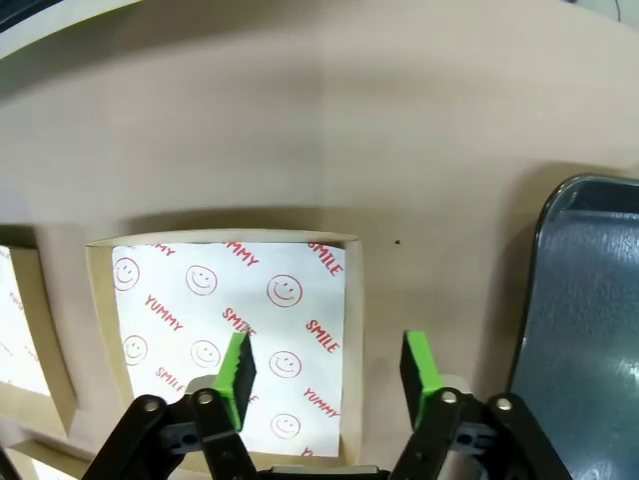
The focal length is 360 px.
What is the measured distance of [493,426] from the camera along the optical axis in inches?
3.49

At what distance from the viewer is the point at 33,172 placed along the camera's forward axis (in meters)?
0.173

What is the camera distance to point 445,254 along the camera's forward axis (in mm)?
171

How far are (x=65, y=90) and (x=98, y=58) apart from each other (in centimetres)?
2.9

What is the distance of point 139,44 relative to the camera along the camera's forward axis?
15.4 centimetres

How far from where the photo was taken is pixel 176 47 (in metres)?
0.155

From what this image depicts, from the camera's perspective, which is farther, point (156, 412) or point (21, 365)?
point (21, 365)

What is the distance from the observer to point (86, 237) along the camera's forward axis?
0.181 m

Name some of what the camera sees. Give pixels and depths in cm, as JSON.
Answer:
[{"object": "printed paper liner", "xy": [240, 299], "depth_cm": 18.3}]

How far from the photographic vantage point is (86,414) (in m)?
0.216

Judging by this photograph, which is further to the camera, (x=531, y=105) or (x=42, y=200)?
(x=42, y=200)

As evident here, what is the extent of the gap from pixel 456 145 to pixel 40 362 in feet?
0.909

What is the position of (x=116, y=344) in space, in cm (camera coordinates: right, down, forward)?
(-12.7, 6.0, 19.6)

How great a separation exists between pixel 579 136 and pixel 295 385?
0.686 feet

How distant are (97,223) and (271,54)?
0.131 meters

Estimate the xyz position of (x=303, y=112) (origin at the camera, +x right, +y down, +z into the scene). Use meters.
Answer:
(-0.008, -0.063, 0.160)

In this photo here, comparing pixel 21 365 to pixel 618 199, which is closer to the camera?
pixel 618 199

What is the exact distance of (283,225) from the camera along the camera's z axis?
17.3 centimetres
